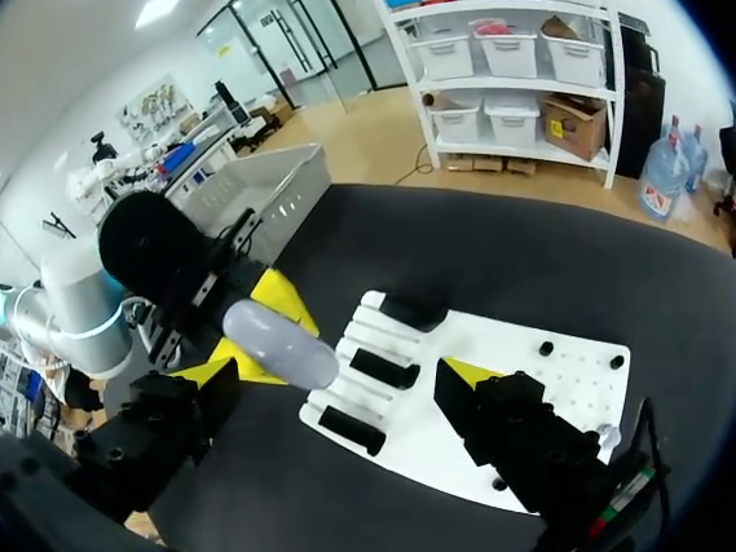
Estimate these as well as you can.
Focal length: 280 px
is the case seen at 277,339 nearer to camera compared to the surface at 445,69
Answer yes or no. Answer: Yes.
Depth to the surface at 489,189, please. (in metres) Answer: ~1.367 metres.
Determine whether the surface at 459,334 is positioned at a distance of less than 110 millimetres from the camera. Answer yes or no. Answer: No.
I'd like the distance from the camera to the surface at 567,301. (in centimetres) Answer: ~22.0 centimetres.
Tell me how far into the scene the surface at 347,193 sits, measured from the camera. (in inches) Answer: ~17.6 inches.
